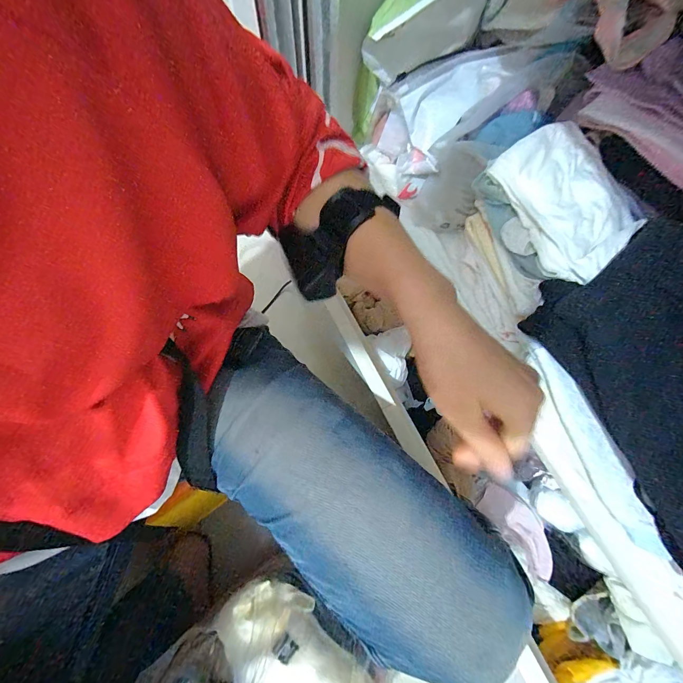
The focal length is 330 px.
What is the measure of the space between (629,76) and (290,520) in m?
0.548

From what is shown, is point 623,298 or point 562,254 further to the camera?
point 562,254

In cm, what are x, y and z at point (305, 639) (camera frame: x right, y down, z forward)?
(-3.8, 31.6, 34.6)

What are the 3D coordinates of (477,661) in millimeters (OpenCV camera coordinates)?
(84, 198, 202)

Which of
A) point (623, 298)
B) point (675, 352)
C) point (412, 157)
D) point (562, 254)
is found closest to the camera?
point (675, 352)

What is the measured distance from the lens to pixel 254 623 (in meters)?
0.352

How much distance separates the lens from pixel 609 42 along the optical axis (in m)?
0.346

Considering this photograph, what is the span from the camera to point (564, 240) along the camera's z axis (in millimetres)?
343

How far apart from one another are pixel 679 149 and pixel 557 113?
0.136m

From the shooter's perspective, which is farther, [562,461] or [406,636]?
[562,461]

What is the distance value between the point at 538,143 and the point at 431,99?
0.447 ft

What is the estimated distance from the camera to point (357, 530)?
0.240 meters

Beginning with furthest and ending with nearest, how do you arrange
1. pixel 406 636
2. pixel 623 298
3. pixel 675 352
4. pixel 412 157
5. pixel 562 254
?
pixel 412 157 → pixel 562 254 → pixel 623 298 → pixel 675 352 → pixel 406 636

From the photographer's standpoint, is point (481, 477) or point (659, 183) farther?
point (481, 477)

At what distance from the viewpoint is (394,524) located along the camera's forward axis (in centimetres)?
23.8

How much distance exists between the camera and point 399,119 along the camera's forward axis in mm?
421

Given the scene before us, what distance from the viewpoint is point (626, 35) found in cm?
33.8

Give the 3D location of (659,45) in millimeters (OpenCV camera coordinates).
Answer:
(320, -298, 328)

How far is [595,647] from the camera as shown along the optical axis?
1.244 ft

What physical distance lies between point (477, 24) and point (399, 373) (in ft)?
1.473

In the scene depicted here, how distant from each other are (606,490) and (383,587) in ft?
0.767

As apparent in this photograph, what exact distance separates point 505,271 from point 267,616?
1.540ft

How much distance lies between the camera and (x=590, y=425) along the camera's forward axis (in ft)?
1.018
